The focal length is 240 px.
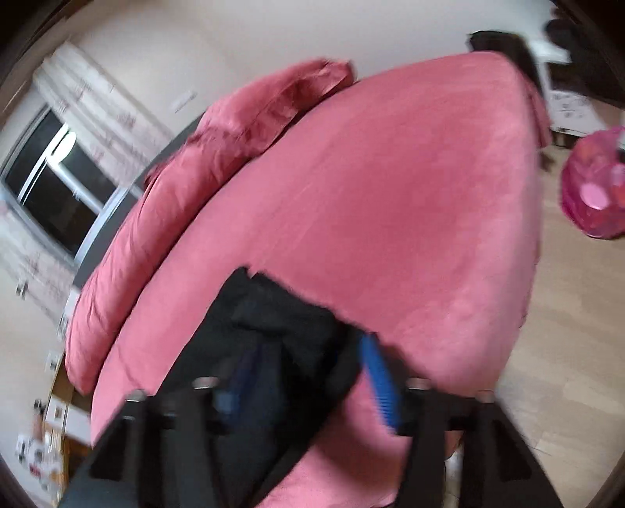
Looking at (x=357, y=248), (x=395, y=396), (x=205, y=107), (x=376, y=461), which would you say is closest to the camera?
(x=395, y=396)

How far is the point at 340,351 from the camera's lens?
0.16 m

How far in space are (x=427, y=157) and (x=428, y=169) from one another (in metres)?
0.03

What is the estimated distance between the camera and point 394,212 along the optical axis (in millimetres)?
208

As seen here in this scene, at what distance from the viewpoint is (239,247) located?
0.35 meters

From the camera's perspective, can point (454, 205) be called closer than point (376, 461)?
No

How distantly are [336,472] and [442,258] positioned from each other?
0.519 ft

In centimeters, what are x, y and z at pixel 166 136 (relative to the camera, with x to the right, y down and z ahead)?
(-119.0, -113.2, 149.9)

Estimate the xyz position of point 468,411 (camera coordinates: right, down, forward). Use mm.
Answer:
(57, 50, 62)

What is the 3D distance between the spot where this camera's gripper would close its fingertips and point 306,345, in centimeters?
4.0

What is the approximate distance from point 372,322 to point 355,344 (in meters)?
0.02

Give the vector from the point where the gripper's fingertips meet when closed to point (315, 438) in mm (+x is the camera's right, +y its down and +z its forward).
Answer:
(2, 72, 1)

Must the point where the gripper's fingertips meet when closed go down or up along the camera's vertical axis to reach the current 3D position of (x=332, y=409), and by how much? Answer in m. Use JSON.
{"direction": "down", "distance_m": 0.053}

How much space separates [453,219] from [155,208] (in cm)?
75.9

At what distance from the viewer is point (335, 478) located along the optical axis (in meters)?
0.10

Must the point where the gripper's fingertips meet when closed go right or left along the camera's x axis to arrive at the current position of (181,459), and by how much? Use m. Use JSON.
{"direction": "left", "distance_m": 0.035}

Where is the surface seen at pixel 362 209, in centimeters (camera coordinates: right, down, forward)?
(5.4, -6.5, 23.8)

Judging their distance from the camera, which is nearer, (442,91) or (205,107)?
(442,91)

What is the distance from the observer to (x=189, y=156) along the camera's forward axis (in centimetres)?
63.6

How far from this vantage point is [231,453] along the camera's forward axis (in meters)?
0.13

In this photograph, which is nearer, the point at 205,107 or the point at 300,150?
the point at 300,150

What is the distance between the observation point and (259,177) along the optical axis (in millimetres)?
508

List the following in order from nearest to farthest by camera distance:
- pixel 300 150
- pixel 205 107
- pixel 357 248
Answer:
pixel 357 248
pixel 300 150
pixel 205 107

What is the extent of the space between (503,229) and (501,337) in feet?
0.27

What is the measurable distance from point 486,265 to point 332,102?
2.336ft

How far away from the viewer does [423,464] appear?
0.04 metres

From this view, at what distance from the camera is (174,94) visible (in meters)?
1.44
